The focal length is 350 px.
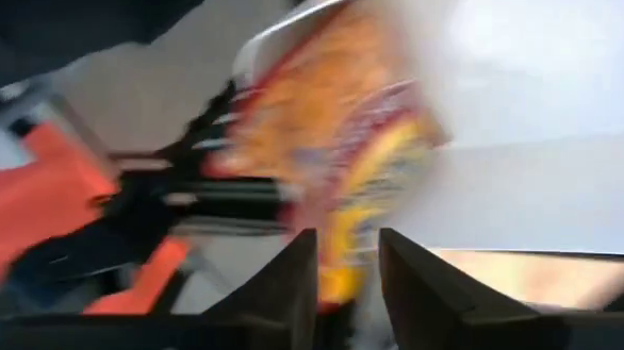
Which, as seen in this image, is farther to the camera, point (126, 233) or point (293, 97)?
point (126, 233)

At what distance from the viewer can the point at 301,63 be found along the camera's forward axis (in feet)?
0.48

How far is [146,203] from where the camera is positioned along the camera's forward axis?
360 mm

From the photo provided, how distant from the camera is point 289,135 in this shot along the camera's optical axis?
0.481ft

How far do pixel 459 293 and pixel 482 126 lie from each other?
0.524 feet

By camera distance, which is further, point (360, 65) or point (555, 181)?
point (555, 181)

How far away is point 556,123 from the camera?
0.18 meters

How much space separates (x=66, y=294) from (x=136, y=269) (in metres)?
0.06

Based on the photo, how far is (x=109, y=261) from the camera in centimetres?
31.6

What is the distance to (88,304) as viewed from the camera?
303 millimetres

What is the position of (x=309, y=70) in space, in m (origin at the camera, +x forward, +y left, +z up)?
(0.146, 0.001, 0.044)

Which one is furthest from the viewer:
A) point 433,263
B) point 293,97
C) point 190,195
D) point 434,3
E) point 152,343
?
point 190,195

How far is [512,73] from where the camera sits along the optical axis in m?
0.18

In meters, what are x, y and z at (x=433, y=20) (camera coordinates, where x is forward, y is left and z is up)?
(0.173, -0.061, 0.077)

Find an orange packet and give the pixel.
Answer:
(338, 157)

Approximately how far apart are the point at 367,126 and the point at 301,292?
4.10 inches

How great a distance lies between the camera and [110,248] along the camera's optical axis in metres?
0.33

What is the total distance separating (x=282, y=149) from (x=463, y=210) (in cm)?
11.1
